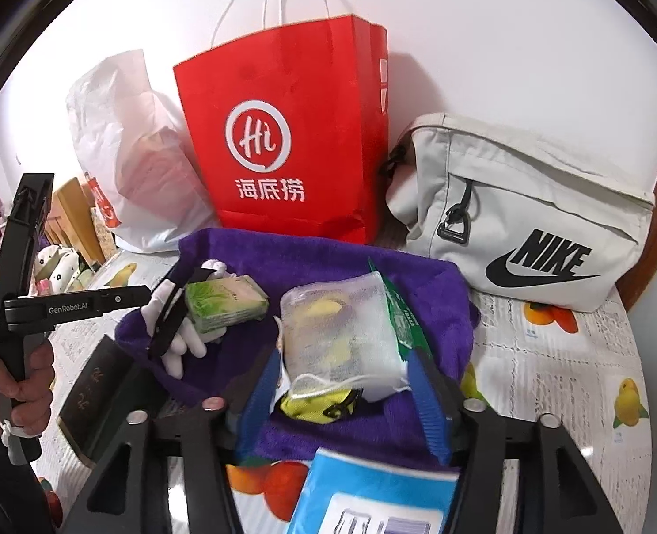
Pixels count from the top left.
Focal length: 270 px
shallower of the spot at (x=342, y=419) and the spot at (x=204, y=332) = spot at (x=342, y=419)
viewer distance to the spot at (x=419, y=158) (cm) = 24.6
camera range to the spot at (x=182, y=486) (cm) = 15.2
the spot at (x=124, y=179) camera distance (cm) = 27.5
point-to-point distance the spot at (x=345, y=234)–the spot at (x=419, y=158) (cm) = 12.1
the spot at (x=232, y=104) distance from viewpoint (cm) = 24.4
